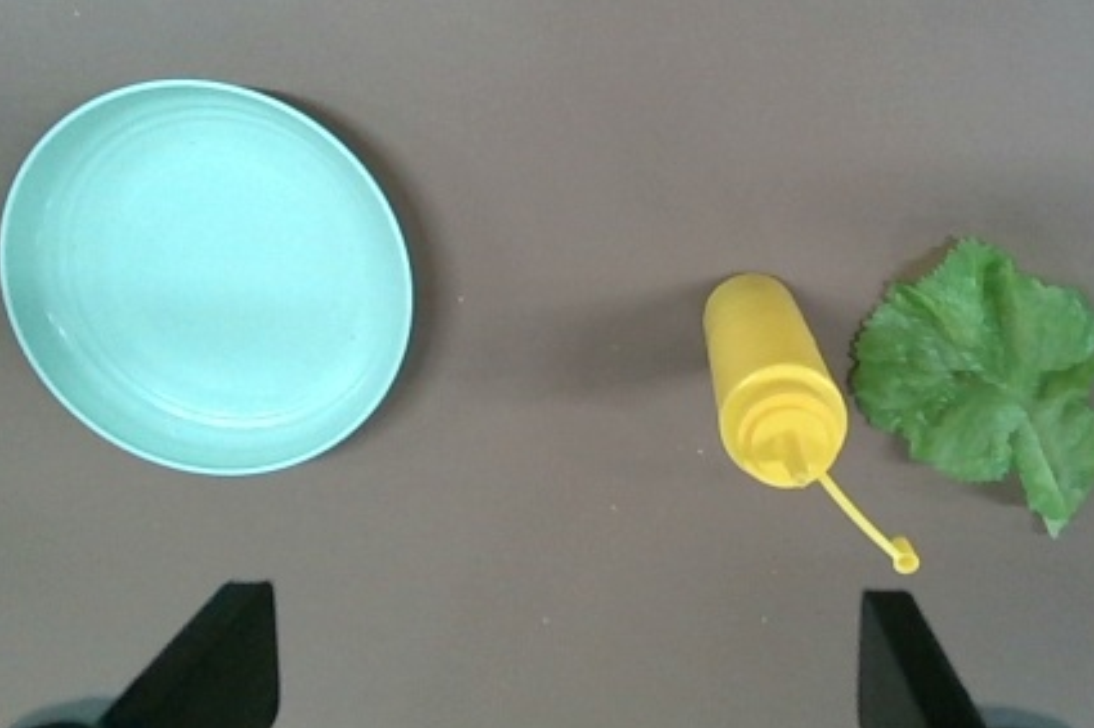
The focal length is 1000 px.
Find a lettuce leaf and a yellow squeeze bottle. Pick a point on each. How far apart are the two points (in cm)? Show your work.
Lettuce leaf: at (976, 358), depth: about 50.0 cm
Yellow squeeze bottle: at (781, 410), depth: about 35.9 cm
Gap across the image: about 11.8 cm
Depth gap = 50.0 - 35.9 = 14.1 cm
Total distance = sqrt(gap across the image^2 + depth gap^2) = sqrt(11.8^2 + 14.1^2) = 18.4 cm
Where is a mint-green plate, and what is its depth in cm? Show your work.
Position in the image: (209, 276)
Edge pixels: (1, 277), (410, 277)
Size in pixels = 410 - 1 = 409 px
True size: about 19.7 cm
Depth = focal length * true size / size in pixels = 1000 * 19.7 / 409 = 48.2 cm
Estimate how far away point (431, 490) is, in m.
0.530
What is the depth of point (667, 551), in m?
0.539
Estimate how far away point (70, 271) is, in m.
0.488
